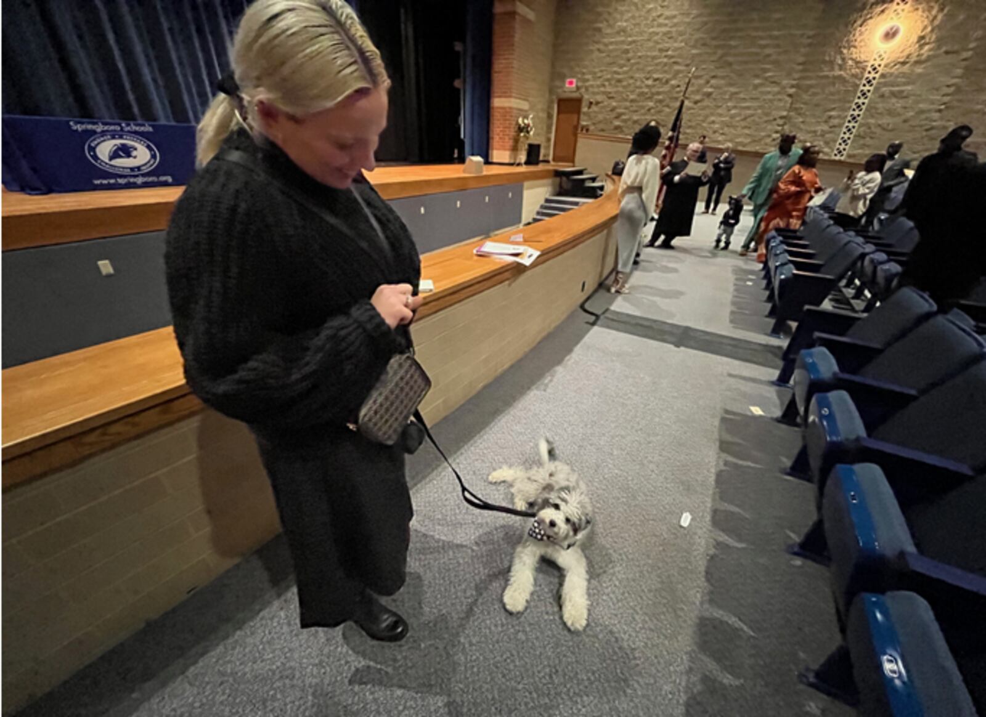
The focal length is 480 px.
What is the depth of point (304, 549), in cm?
112.7
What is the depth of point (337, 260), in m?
0.931
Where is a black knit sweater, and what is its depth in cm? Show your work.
Pixel: (283, 294)
Edge pixels: (244, 131), (315, 435)
Size in the image = sqrt((315 - 244)**2 + (435 - 131)**2) = 312 px
Actual size ~ 57.7 cm
Distance = focal length * actual size / size in the image = 480 * 57.7 / 312 = 88.8 cm
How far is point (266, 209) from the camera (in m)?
0.848
